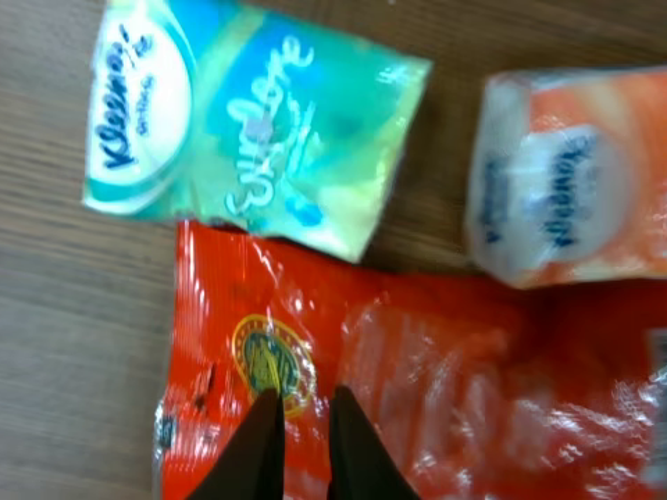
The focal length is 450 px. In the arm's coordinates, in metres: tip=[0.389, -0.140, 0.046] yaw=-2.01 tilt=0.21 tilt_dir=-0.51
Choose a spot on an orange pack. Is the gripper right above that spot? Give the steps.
Orange pack: at (610, 178)
Spot straight below the gripper: (303, 333)
Offset right in the picture ≈ 0.076 m
Offset up in the picture ≈ 0.047 m
Picture right, in the arm's axes = (cos(yaw), sin(yaw)) = (cos(-2.01), sin(-2.01)) = (-0.425, -0.905)
Picture up, in the arm's axes = (-sin(yaw), cos(yaw)) = (0.905, -0.425)
Move = offset right × picture right + offset up × picture up = 0.076 × (-0.425, -0.905) + 0.047 × (0.905, -0.425) = (0.010, -0.089) m
Goal = tip + move = (0.389, -0.140) + (0.010, -0.089) = (0.399, -0.229) m
Length of the move = √(0.010² + (-0.089)²) = 0.090 m
Lined up (within 0.02 m)? 0.090 ≥ 0.02, so no
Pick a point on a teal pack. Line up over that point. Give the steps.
Teal pack: at (253, 104)
Spot straight below the gripper: (303, 333)
Offset right in the picture ≈ -0.012 m
Offset up in the picture ≈ 0.064 m
Picture right, in the arm's axes = (cos(yaw), sin(yaw)) = (cos(-2.01), sin(-2.01)) = (-0.425, -0.905)
Picture up, in the arm's axes = (-sin(yaw), cos(yaw)) = (0.905, -0.425)
Move = offset right × picture right + offset up × picture up = -0.012 × (-0.425, -0.905) + 0.064 × (0.905, -0.425) = (0.063, -0.016) m
Goal = tip + move = (0.389, -0.140) + (0.063, -0.016) = (0.452, -0.156) m
Length of the move = √(0.063² + (-0.016)²) = 0.065 m
Lined up already (within 0.02 m)? 0.065 ≥ 0.02, so no
